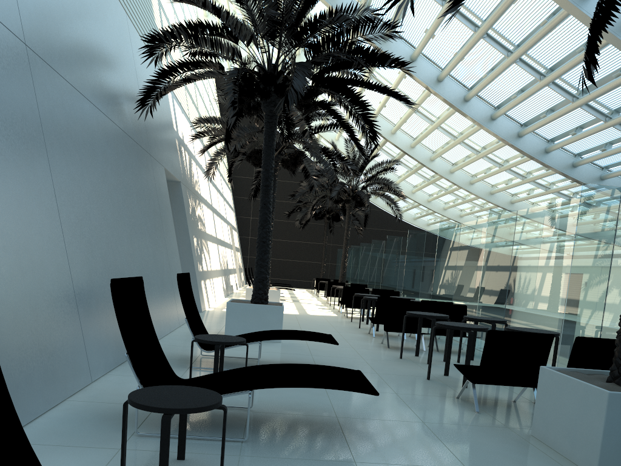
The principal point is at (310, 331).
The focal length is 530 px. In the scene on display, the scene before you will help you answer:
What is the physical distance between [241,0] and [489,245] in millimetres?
5650

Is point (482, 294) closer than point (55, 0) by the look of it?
No

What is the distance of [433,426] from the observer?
485 centimetres

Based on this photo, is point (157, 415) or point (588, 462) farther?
point (157, 415)

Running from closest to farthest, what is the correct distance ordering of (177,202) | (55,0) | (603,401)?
1. (603,401)
2. (55,0)
3. (177,202)

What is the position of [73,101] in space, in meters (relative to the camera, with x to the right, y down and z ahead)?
(-2.73, -2.64, 6.08)

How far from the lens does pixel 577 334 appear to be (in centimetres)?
668

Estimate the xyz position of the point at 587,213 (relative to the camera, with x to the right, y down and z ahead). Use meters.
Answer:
(3.40, -1.44, 6.49)

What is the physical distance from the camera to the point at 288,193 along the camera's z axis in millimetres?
33624

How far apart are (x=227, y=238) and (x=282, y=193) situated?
10.1 metres

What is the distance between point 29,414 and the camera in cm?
405

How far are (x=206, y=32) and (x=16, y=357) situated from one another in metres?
6.47

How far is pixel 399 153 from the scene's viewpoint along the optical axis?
24.3 meters

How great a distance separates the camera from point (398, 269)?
703 inches

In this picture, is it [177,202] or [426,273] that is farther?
[426,273]

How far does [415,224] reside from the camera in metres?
33.9

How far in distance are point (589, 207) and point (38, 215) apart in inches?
241

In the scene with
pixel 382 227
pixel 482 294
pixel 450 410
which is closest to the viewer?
pixel 450 410

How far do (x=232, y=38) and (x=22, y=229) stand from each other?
621 cm

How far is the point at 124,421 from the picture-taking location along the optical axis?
3172 mm

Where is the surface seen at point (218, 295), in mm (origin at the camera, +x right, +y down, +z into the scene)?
(-3070, -1203, 17552)

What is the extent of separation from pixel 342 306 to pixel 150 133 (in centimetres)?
1007

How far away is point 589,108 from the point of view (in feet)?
41.6
